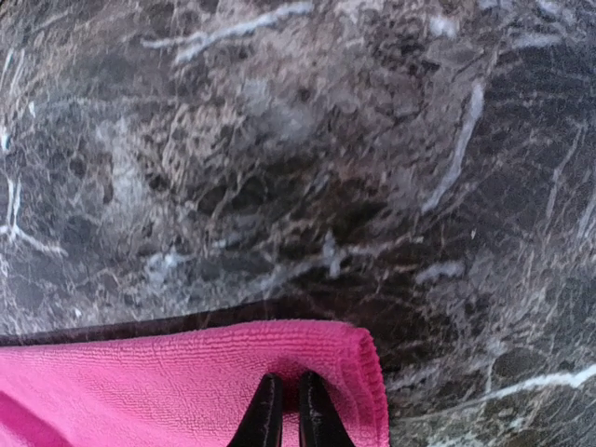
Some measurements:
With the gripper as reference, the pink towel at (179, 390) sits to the left.
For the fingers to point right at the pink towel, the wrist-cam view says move down.
